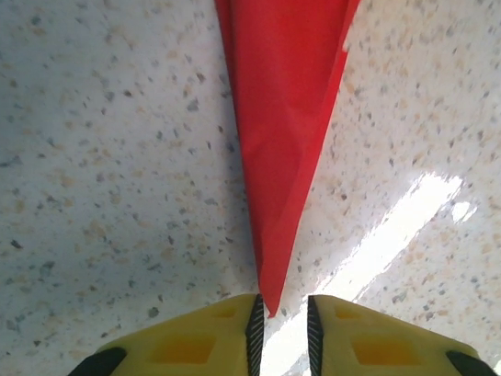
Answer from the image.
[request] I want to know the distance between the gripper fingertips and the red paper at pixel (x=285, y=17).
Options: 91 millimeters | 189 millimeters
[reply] 91 millimeters
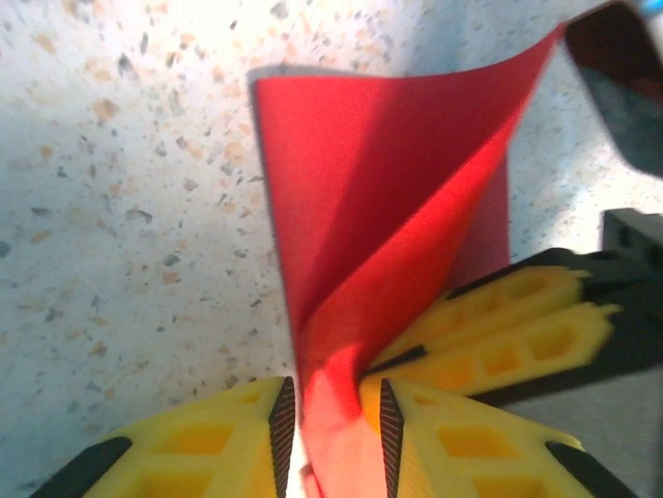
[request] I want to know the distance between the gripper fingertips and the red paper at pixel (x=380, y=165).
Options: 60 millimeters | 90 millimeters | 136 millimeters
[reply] 60 millimeters
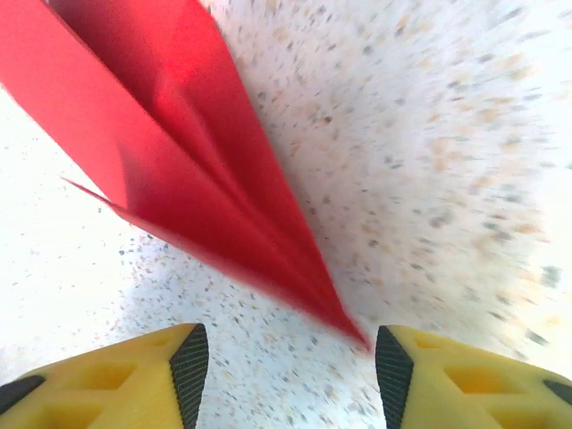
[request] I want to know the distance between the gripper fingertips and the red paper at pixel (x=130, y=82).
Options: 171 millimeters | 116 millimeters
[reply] 116 millimeters
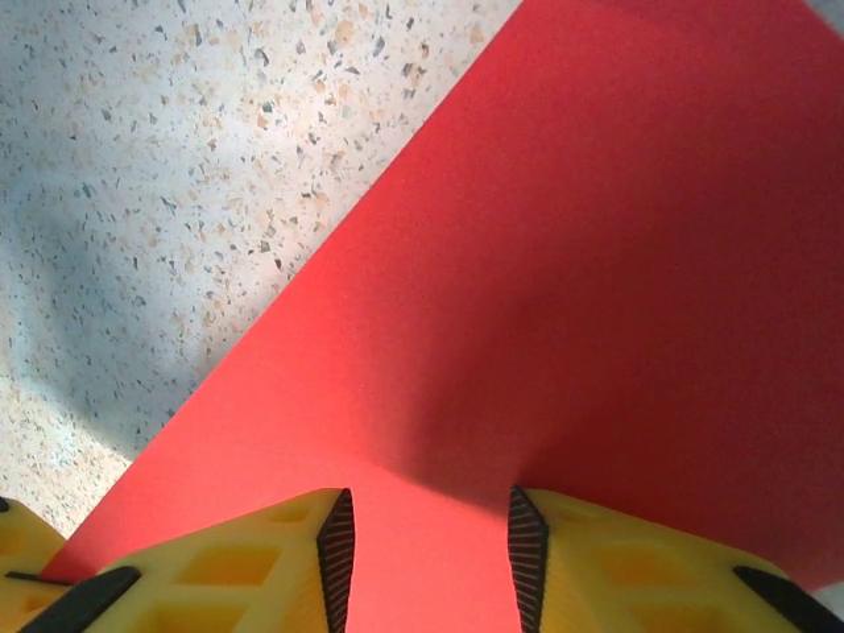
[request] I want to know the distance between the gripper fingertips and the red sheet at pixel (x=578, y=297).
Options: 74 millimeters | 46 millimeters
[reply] 46 millimeters
